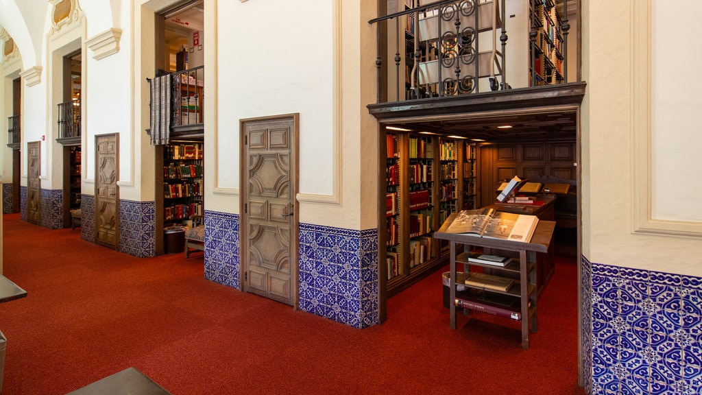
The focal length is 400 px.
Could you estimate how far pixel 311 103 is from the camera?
4109 millimetres

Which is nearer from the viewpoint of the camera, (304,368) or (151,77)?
(304,368)

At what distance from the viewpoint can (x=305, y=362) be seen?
323cm

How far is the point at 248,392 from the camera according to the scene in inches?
110

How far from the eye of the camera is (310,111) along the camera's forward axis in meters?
4.13

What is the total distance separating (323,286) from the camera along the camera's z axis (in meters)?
4.14

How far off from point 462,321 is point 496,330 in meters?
0.35

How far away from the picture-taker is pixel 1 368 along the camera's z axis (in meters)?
2.62

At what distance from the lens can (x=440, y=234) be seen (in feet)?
12.4

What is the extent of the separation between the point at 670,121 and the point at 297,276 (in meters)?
3.44

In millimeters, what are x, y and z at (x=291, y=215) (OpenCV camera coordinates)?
(-668, 202, 4461)

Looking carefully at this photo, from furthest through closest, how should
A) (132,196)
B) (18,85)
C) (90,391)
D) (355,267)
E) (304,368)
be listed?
(18,85) → (132,196) → (355,267) → (304,368) → (90,391)

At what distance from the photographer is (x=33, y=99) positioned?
1051cm

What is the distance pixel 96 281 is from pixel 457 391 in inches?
200

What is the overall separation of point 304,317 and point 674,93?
3538mm

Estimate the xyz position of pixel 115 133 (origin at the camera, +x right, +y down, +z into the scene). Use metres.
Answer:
(-4.28, -1.17, 7.28)

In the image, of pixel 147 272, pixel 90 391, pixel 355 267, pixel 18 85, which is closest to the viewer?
pixel 90 391

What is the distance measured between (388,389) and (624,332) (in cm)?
158

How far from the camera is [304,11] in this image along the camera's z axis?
414 cm

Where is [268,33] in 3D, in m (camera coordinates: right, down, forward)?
(-0.93, -1.85, 4.53)

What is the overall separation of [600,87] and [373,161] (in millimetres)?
1977

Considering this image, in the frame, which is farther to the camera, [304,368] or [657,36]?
[304,368]

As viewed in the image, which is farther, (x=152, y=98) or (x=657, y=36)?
(x=152, y=98)
